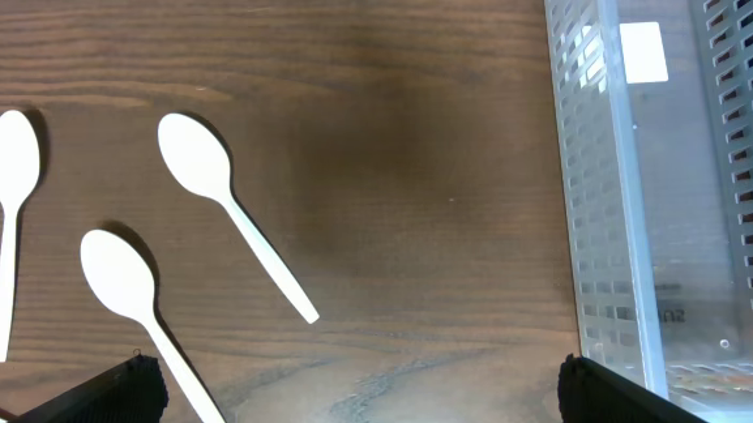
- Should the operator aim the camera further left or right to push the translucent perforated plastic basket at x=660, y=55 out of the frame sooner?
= left
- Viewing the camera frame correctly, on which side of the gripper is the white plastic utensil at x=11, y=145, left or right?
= left
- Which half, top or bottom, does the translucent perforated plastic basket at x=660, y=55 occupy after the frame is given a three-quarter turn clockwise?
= top
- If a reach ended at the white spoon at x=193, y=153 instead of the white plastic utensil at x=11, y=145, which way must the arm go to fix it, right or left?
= left
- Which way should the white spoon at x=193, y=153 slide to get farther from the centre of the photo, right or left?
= left
